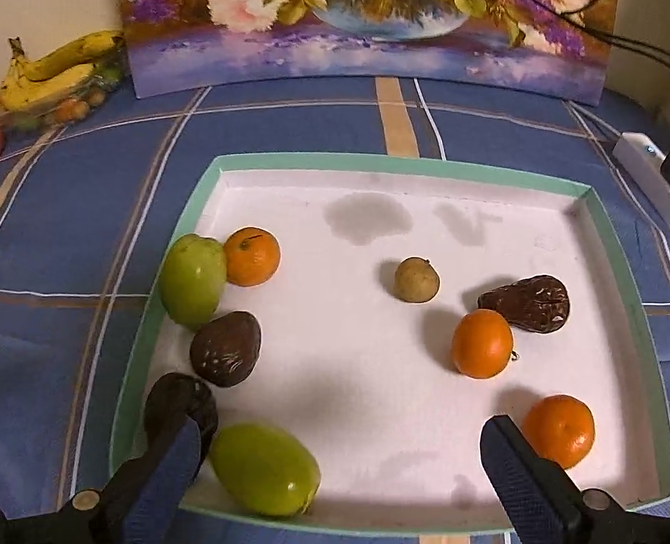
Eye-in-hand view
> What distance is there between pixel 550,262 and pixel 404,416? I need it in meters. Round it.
0.15
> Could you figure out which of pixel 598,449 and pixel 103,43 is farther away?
pixel 103,43
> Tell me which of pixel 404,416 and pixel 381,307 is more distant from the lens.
pixel 381,307
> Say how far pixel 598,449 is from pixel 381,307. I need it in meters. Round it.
0.15
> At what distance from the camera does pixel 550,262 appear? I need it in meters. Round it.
0.24
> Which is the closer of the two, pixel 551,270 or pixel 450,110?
pixel 551,270
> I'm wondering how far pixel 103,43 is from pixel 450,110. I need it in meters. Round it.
0.41
